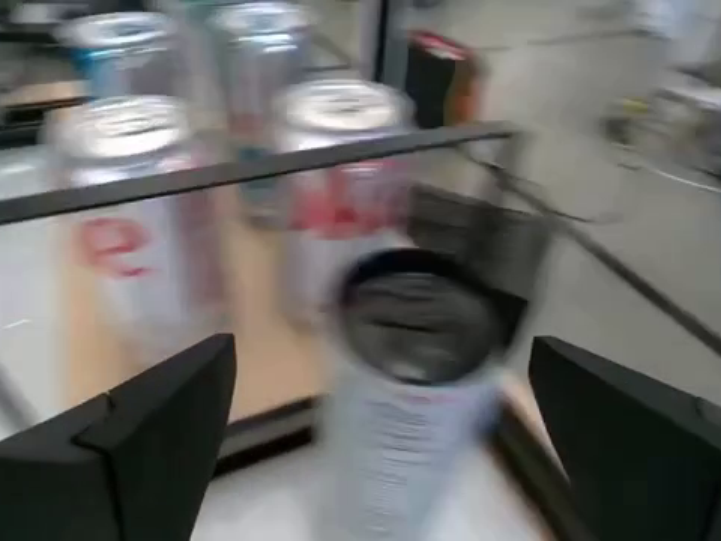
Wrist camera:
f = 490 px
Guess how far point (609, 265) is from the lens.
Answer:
About 164.9 cm from the camera.
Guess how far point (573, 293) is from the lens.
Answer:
About 154.9 cm from the camera.
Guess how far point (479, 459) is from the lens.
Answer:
About 29.3 cm from the camera.
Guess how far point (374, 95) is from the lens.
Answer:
About 24.7 cm from the camera.
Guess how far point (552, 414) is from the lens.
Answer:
About 9.8 cm from the camera.
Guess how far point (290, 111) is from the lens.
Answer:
About 21.7 cm from the camera.
